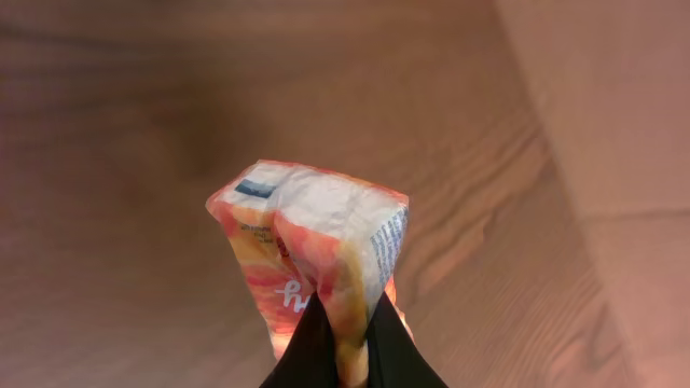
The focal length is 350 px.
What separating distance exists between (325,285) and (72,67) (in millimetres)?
193

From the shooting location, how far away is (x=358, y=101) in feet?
0.92

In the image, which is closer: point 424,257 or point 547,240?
point 424,257

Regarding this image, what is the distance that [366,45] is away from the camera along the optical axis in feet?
0.96

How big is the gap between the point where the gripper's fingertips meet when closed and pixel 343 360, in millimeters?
22

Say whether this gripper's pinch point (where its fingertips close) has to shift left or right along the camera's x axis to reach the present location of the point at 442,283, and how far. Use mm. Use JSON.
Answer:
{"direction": "right", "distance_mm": 87}

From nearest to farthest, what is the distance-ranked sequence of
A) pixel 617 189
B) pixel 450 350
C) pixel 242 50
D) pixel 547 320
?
1. pixel 242 50
2. pixel 450 350
3. pixel 547 320
4. pixel 617 189

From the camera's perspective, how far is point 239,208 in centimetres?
9.6

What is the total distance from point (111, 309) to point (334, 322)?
0.16 m

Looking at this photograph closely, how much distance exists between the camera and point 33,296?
0.16 m

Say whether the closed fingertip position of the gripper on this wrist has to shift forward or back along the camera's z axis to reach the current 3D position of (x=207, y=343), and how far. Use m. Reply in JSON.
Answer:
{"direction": "forward", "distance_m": 0.102}

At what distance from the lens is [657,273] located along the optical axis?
0.46 metres

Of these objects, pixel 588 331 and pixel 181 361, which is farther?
pixel 588 331

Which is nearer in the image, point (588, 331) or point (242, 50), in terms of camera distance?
point (242, 50)

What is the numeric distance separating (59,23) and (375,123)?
207 mm

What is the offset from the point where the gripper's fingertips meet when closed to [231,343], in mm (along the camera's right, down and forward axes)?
(-64, 53, 109)

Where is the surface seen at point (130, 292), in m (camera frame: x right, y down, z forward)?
(-0.110, 0.052, 0.181)

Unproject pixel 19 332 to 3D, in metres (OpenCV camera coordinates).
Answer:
(-0.145, 0.063, 0.157)

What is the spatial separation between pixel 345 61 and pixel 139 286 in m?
0.21

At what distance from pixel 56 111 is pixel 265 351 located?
0.17m

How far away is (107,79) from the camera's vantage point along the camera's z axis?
18.9cm

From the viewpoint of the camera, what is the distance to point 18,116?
168mm

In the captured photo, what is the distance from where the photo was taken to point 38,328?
0.16 metres

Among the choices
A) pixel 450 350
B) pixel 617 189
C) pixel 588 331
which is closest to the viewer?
pixel 450 350

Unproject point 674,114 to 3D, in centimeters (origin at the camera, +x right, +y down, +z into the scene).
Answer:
(37.9, -8.9, 39.6)

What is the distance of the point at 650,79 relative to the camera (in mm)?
396

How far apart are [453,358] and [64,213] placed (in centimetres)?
29.2
